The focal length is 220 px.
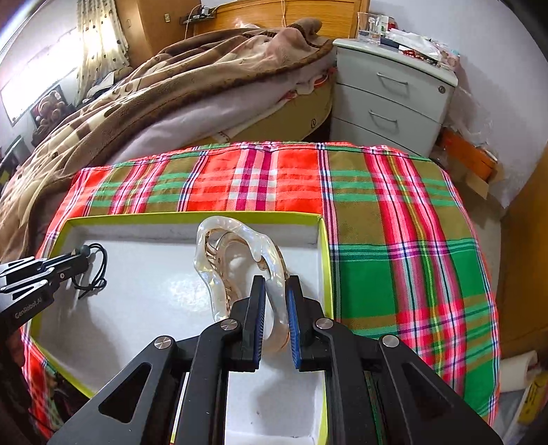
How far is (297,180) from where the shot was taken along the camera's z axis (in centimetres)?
19.9

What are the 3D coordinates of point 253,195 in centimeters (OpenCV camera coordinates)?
(-1.8, -2.4, 19.2)

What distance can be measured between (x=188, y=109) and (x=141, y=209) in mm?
313

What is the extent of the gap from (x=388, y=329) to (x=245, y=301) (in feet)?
0.338

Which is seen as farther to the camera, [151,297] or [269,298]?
[151,297]

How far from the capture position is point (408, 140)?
0.572 metres

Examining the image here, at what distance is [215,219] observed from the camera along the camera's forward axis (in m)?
0.135

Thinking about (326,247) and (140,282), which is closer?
(326,247)

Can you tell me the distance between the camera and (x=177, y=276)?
5.99 inches

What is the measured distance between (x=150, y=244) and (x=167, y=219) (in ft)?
0.128

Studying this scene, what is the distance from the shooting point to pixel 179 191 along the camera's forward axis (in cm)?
20.2

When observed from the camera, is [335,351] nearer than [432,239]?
Yes

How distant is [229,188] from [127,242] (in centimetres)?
11.4

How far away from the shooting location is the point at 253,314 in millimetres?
86

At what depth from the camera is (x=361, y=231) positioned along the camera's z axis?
0.166 m

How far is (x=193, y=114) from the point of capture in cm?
40.4

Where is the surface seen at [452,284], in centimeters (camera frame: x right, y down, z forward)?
(14.8, 5.0, 12.6)

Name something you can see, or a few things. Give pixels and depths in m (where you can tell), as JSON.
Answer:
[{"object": "cord", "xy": [99, 277]}, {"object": "brown blanket", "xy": [191, 75], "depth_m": 0.414}, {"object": "pale nightstand", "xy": [390, 103], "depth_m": 0.528}]
